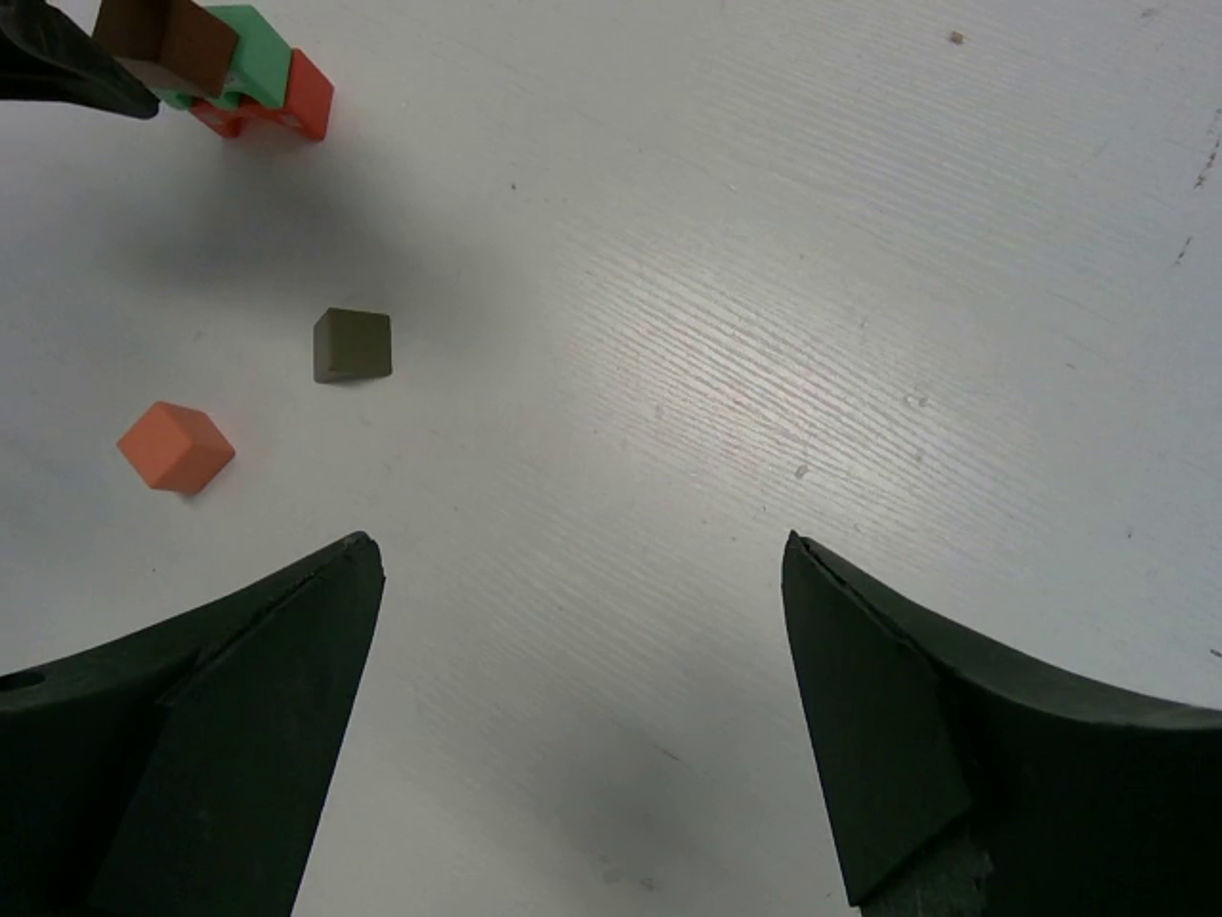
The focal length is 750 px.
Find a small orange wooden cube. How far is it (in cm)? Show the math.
Pixel: (176, 447)
Edges: (143, 415), (208, 480)
Size in pixels = sqrt((208 - 143)**2 + (480 - 415)**2) = 92 px
Real size ~ 4.0 cm
Distance = focal length * real size / size in pixels = 750 * 4.0 / 92 = 32.6 cm
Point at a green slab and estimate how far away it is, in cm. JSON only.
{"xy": [264, 56], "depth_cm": 32.3}
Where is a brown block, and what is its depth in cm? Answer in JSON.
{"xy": [172, 42], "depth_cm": 29.4}
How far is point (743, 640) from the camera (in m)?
0.309
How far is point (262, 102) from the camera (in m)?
0.335
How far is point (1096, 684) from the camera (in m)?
0.081
